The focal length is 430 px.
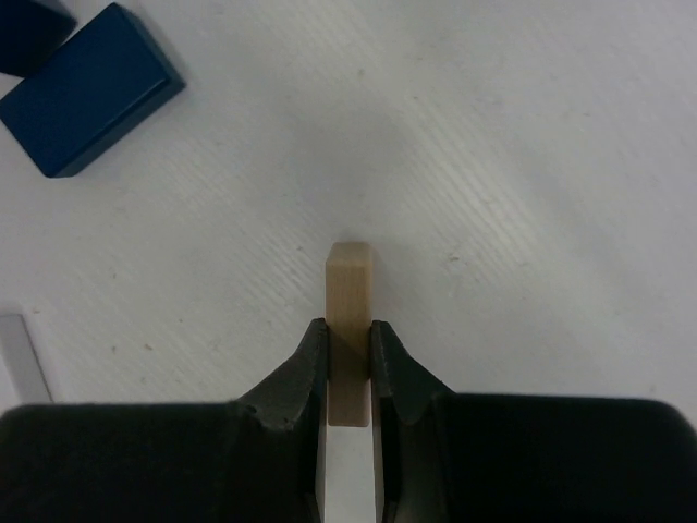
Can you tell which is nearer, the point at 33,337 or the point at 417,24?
the point at 417,24

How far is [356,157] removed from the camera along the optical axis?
15.4 centimetres

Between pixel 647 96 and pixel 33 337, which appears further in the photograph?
pixel 33 337

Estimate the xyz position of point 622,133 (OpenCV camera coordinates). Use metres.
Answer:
(0.092, -0.047, 0.147)

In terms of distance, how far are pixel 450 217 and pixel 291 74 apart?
0.247 feet

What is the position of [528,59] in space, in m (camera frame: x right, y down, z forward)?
(0.057, -0.070, 0.142)

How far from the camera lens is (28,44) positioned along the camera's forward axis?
139mm

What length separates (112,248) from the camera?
6.61 inches

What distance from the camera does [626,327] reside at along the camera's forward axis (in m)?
0.165

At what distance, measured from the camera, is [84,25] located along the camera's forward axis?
0.482 ft

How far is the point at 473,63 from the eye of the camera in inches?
5.64

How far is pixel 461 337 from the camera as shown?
17.0 centimetres

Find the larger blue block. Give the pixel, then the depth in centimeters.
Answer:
(89, 90), 14.3 centimeters

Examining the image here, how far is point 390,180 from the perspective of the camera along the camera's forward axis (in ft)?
0.509

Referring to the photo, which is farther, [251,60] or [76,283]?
[76,283]

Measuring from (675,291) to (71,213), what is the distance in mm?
234

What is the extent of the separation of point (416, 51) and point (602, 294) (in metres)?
0.113

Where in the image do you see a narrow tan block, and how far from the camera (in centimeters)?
(350, 281), 13.3 centimeters

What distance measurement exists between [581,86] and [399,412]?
0.132 metres
